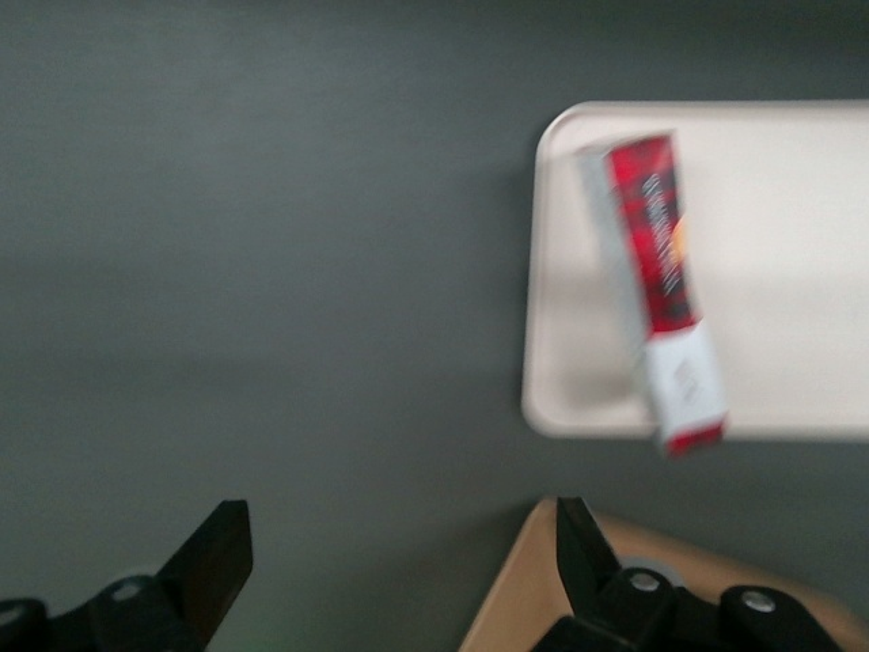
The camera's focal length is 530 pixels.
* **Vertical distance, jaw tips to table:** 28.5 centimeters
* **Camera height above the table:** 42.5 centimeters
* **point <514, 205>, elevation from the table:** 0.0 centimeters
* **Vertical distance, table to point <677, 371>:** 12.6 centimeters
